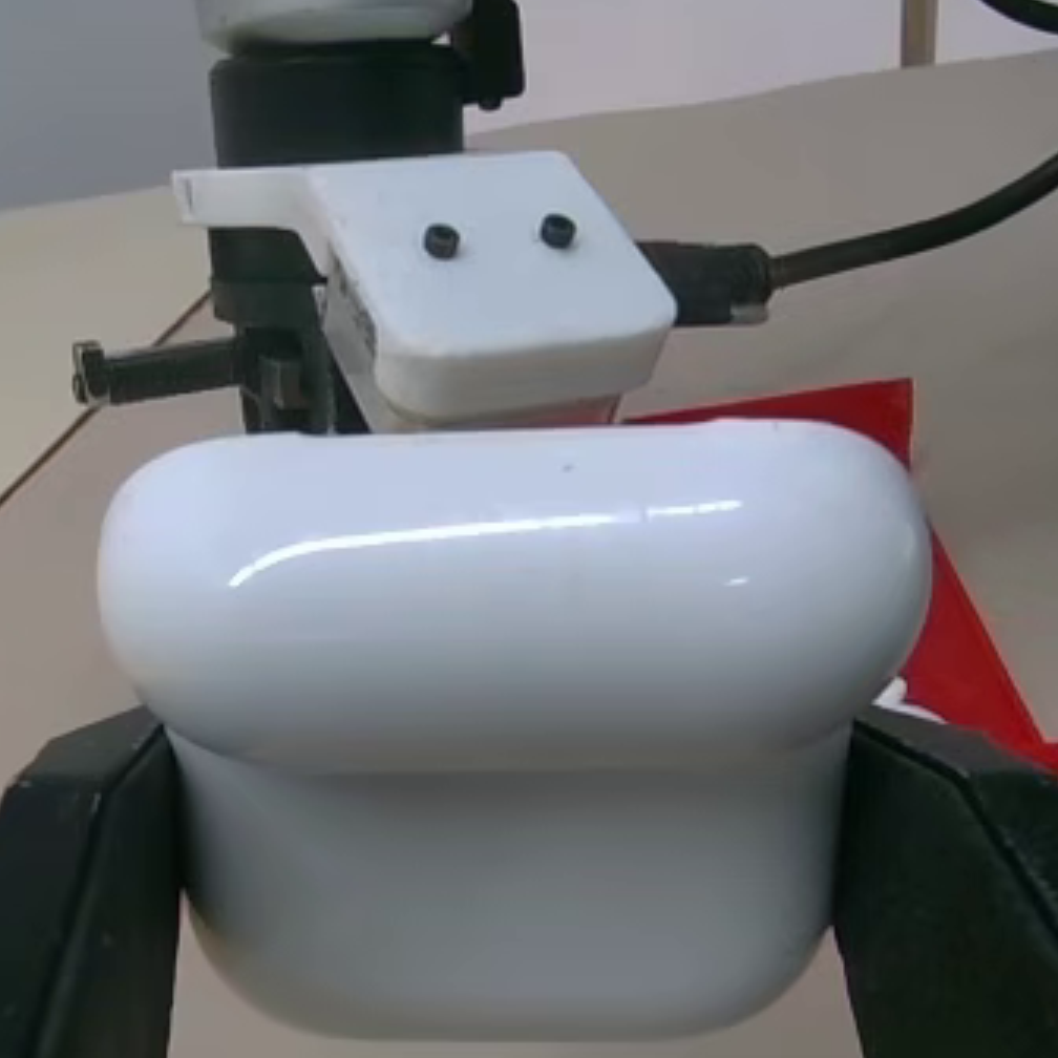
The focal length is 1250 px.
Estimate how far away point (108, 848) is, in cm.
7.7
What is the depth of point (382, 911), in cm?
9.0
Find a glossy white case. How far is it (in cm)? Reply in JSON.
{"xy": [508, 697], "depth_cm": 7.7}
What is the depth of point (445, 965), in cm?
9.2
